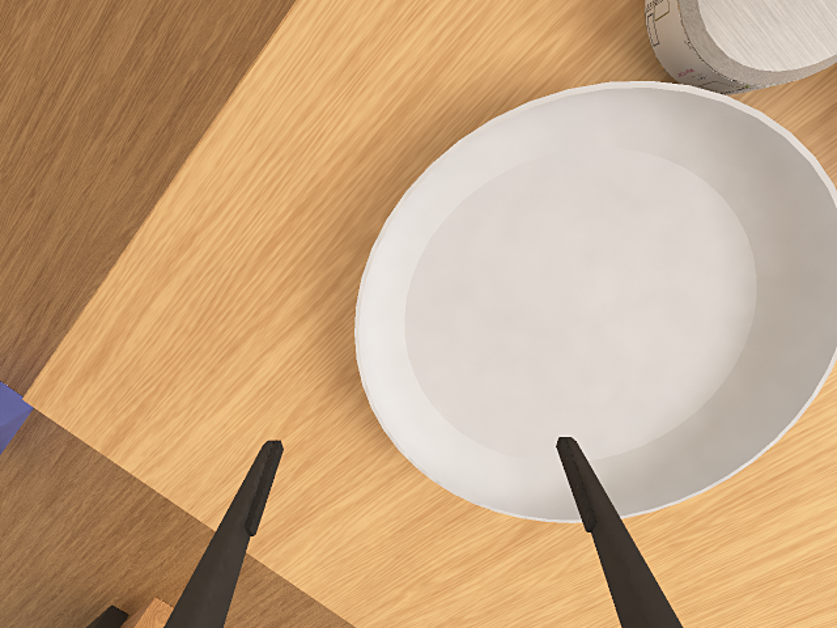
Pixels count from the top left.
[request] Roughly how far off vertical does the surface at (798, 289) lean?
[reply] 49 degrees.
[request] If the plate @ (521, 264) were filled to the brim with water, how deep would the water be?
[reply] 3 cm.
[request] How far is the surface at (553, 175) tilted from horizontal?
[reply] 0 degrees.
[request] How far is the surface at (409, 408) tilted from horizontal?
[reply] 35 degrees.
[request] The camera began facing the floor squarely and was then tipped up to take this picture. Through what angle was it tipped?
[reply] 22 degrees.
